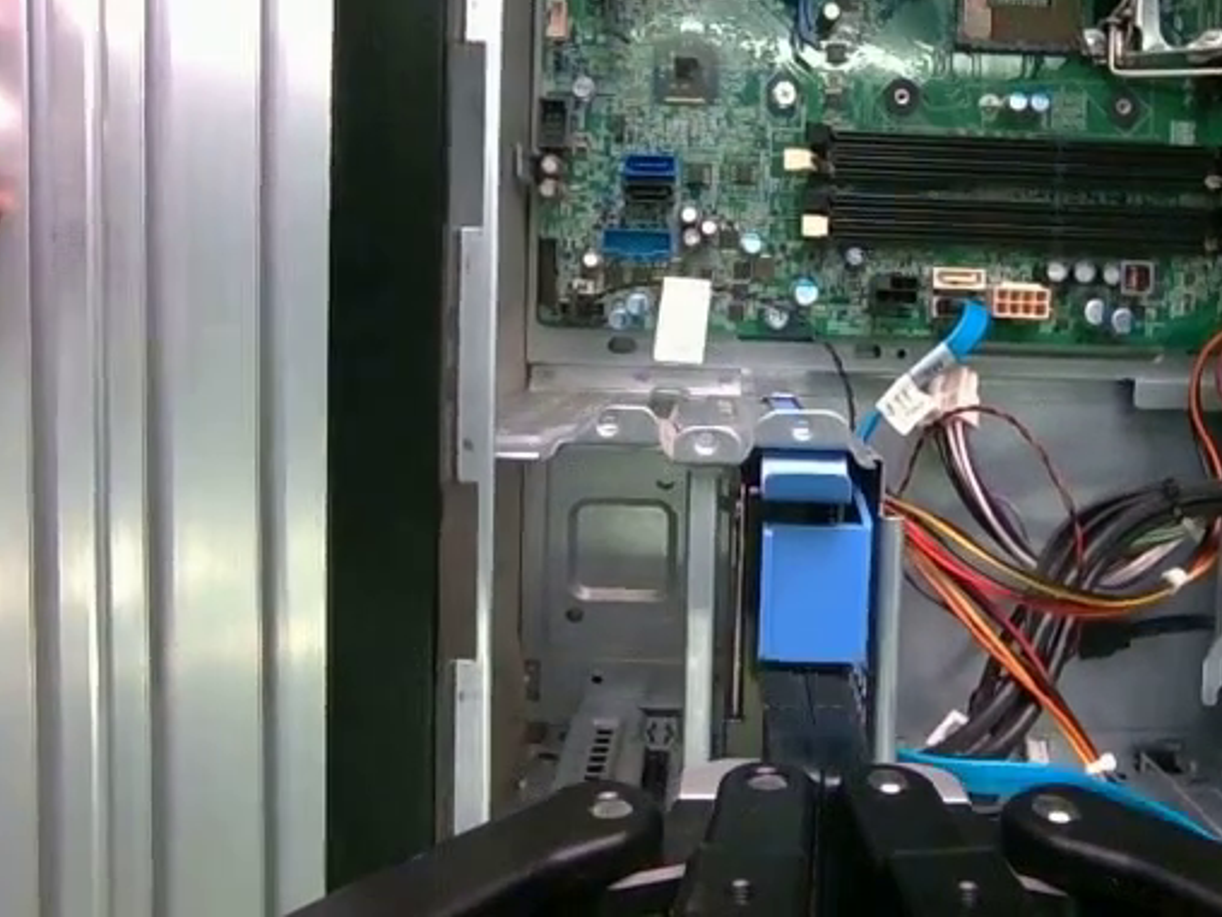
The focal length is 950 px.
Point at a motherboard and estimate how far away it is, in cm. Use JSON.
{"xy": [833, 97], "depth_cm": 31.5}
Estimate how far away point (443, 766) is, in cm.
16.6
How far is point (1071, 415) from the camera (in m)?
0.33
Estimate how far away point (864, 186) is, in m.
0.31
